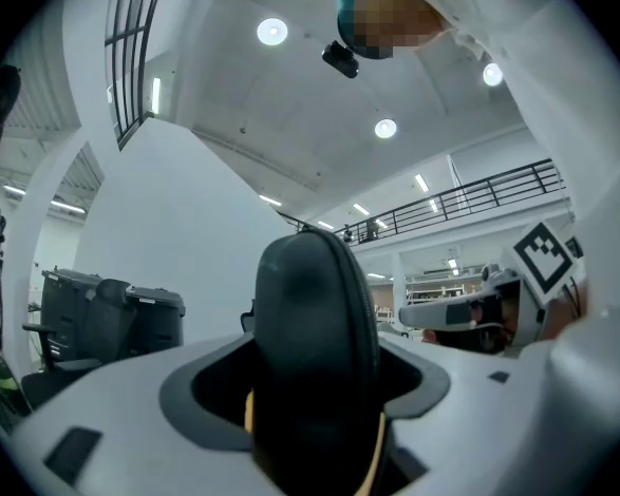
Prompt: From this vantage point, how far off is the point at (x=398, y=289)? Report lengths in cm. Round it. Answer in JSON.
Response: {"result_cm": 335}

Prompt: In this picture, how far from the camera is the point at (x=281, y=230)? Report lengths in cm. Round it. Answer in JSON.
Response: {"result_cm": 267}

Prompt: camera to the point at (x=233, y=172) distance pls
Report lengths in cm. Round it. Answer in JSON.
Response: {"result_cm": 227}

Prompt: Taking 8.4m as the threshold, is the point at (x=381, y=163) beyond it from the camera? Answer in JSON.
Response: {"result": false}

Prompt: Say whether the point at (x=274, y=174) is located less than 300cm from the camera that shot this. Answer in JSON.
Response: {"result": false}

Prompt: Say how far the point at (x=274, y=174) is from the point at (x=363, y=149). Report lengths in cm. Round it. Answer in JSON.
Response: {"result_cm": 329}

